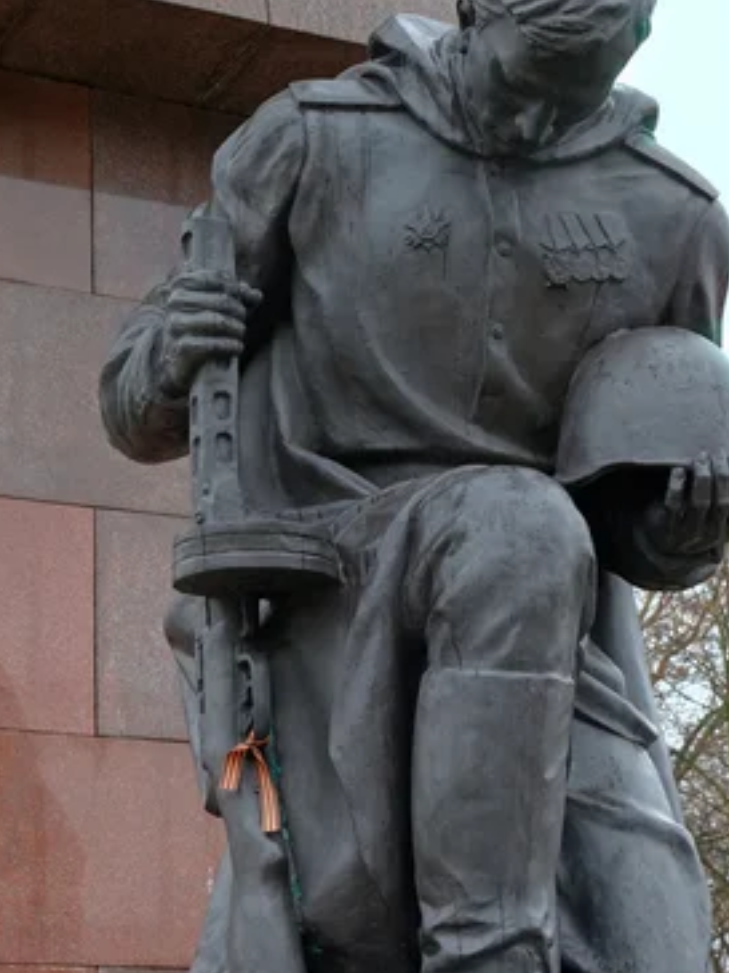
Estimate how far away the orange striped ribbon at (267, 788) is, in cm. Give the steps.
Edges: (249, 732), (271, 834)
True size ≈ 17.8 cm
Apparent size = sqrt((271 - 249)^2 + (834 - 732)^2) = 104 px
Focal length ≈ 2760 px
Depth = focal length * true size / apparent size = 2760 * 17.8 / 104 = 472.4 cm
